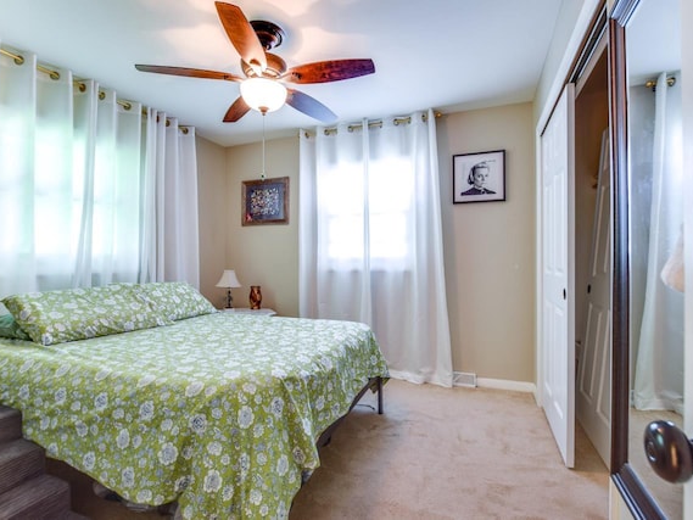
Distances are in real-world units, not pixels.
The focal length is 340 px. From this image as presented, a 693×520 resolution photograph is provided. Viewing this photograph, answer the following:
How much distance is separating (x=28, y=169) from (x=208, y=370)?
78.6 inches

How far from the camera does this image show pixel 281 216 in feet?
12.5

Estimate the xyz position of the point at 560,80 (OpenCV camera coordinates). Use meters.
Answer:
(1.18, -0.99, 1.85)

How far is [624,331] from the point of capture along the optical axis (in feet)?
2.55

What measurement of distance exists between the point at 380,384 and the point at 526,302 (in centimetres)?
150

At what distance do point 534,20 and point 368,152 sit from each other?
1674 mm

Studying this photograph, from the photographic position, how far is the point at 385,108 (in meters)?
3.10

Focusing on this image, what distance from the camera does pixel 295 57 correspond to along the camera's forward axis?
7.43 feet

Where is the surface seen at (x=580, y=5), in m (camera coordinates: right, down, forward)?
(1.02, -1.11, 1.46)

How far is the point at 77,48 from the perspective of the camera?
7.25 ft

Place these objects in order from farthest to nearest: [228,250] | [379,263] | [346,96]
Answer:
1. [228,250]
2. [379,263]
3. [346,96]

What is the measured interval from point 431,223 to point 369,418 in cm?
174

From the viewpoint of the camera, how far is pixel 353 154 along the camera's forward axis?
3.40m

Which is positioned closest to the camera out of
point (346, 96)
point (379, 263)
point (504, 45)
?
point (504, 45)

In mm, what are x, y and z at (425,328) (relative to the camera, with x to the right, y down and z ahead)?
(741, 639, 3143)

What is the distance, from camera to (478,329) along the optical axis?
308 centimetres

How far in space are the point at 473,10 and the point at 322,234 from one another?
7.21 ft

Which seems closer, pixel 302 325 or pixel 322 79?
pixel 322 79

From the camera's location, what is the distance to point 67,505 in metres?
1.55

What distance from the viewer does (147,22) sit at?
1.95 m

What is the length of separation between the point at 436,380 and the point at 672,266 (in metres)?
2.75

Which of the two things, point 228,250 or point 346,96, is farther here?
point 228,250

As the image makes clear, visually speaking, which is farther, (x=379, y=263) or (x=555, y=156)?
(x=379, y=263)
